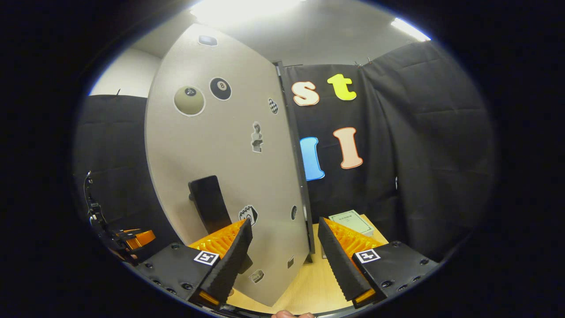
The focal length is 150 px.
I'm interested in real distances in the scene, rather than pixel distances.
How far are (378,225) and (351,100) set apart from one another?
3.527ft

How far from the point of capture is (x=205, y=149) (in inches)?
6.15

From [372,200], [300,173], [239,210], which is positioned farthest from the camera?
[372,200]

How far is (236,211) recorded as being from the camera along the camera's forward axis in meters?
0.190

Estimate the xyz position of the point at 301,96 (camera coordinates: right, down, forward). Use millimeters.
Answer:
(129, -515, 880)

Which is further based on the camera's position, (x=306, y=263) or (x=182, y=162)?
(x=306, y=263)

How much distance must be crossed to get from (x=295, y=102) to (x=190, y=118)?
0.872m

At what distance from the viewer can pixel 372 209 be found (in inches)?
32.94

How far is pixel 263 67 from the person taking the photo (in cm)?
30.2

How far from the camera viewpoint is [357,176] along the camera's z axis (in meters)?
0.877

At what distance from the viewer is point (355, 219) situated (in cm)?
65.6

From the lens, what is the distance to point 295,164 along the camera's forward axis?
412 millimetres

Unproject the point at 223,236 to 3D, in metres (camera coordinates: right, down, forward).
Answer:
(-0.054, 0.075, 0.103)

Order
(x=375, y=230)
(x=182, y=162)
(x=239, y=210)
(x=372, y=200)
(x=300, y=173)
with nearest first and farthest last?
(x=182, y=162) < (x=239, y=210) < (x=300, y=173) < (x=375, y=230) < (x=372, y=200)

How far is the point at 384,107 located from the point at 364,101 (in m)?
0.163

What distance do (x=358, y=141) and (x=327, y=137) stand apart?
0.227 m

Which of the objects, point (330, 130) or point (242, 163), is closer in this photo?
point (242, 163)

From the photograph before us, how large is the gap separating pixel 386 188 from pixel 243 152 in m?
0.985

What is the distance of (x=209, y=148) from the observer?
0.162 m

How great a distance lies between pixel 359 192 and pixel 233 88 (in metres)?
0.998

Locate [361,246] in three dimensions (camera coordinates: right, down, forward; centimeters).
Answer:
(6.0, 7.3, 7.9)

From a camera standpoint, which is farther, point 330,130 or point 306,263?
point 330,130

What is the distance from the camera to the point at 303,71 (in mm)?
873
